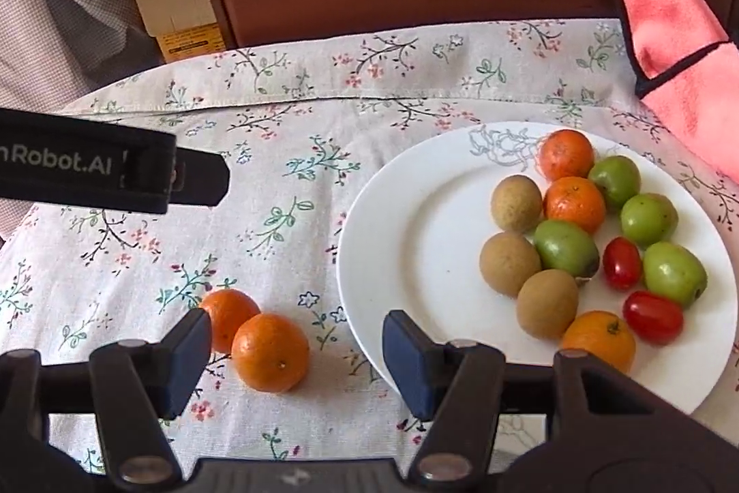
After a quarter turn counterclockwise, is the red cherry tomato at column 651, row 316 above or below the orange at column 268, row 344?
above
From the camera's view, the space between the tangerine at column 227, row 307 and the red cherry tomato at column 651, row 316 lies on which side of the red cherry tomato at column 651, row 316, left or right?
left
